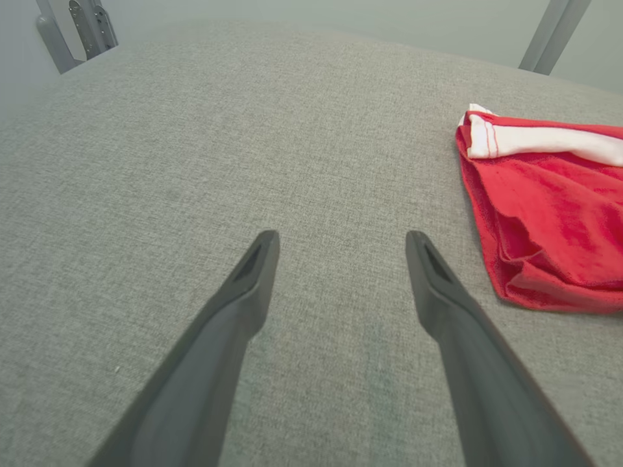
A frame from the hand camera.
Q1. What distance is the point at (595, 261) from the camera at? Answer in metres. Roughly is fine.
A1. 0.13 metres

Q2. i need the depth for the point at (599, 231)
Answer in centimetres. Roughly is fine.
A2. 14 centimetres

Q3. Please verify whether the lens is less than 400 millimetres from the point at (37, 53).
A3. no

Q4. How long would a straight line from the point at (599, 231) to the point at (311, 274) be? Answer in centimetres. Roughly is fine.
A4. 14 centimetres

